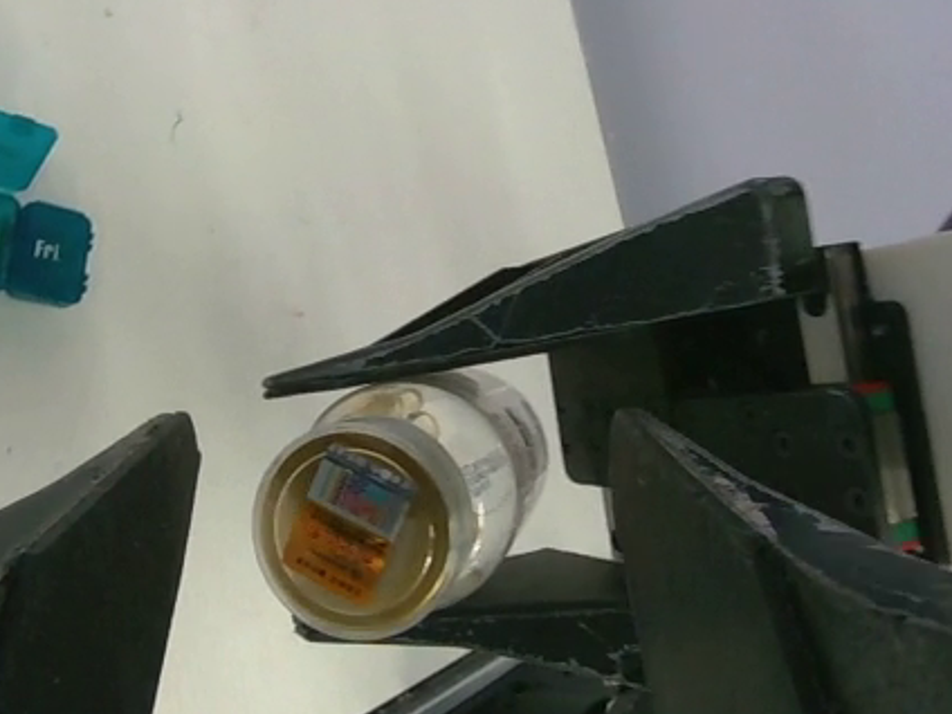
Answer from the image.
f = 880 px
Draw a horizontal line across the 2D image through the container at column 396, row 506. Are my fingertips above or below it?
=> In the 2D image, the fingertips are above the container at column 396, row 506.
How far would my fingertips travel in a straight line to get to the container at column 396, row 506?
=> Measured from the fingertips, the container at column 396, row 506 is 0.6 in away.
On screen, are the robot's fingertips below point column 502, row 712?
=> No.
